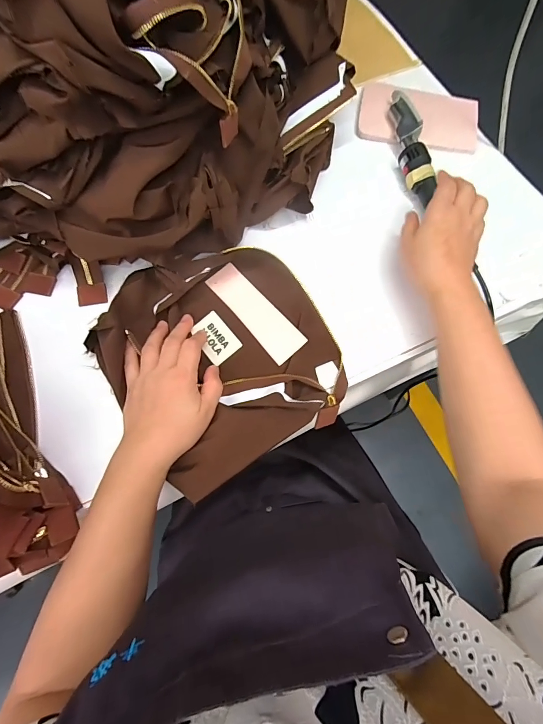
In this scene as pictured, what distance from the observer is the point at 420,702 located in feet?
0.581

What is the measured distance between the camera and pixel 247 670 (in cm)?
20.7

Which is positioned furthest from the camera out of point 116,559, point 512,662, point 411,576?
point 116,559

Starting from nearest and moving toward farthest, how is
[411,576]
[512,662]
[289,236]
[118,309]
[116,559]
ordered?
[512,662]
[411,576]
[116,559]
[118,309]
[289,236]

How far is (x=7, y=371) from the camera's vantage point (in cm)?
40.8

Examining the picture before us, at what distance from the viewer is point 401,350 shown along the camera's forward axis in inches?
17.14

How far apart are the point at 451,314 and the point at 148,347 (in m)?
0.326

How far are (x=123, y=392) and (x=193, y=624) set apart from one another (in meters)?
0.237

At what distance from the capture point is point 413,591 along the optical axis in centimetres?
23.2

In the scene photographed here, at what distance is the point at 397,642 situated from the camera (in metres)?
0.202

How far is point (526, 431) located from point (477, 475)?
58 mm

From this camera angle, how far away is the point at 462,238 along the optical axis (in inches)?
15.23

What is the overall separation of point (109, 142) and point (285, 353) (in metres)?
0.278

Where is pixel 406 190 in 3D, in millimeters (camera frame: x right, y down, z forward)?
(191, -241, 502)

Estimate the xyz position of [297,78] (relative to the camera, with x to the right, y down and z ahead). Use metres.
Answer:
(0.034, -0.373, 0.469)

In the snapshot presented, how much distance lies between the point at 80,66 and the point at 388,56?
1.811ft

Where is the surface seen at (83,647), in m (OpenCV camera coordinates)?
(-0.155, 0.235, 0.293)

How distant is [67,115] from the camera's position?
1.027 ft

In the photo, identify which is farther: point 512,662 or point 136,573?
point 136,573

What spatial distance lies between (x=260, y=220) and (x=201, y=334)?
175 mm

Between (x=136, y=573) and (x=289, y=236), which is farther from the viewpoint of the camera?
(x=289, y=236)

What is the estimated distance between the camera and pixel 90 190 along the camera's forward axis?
0.359 metres
